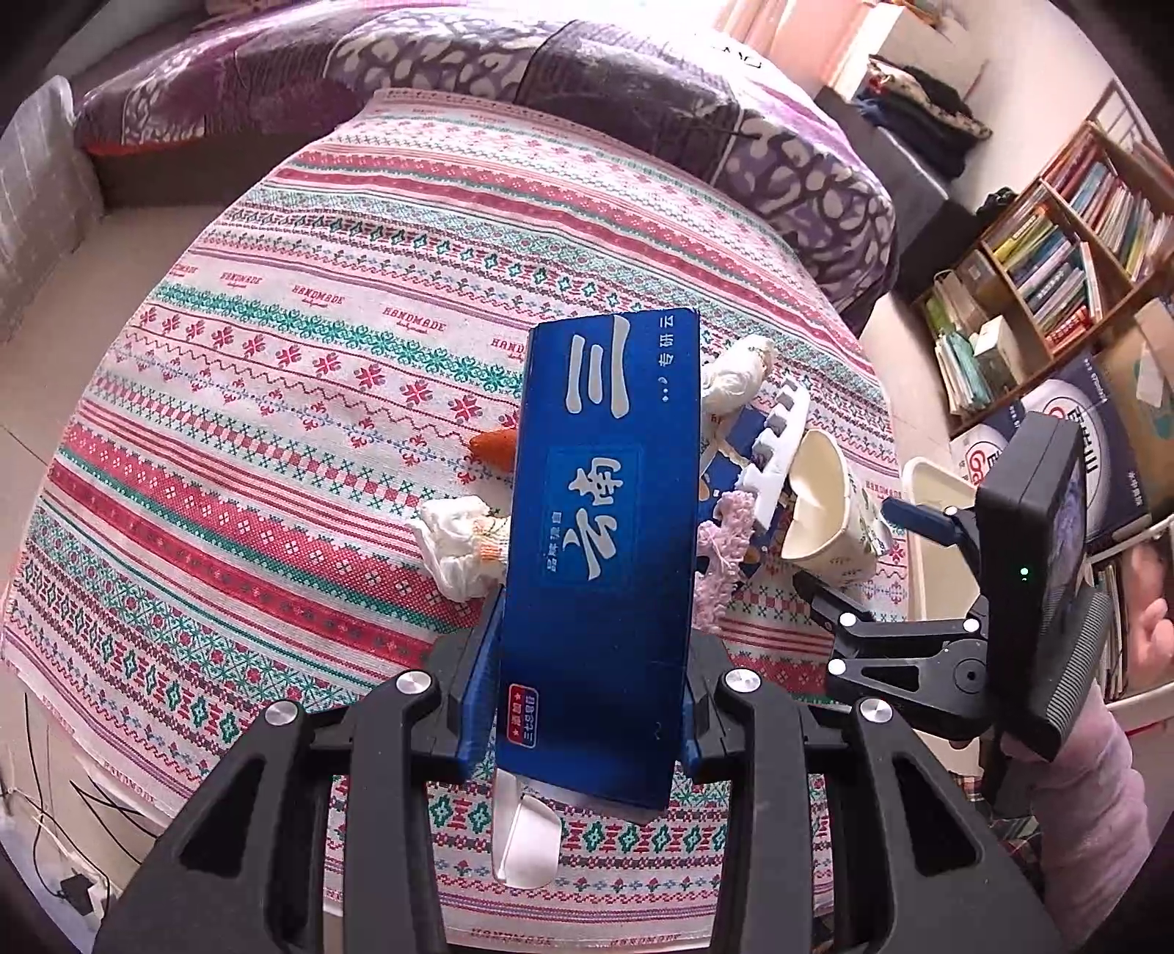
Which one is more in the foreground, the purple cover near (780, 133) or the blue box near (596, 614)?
The blue box sits closer.
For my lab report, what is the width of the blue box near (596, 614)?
40 mm wide.
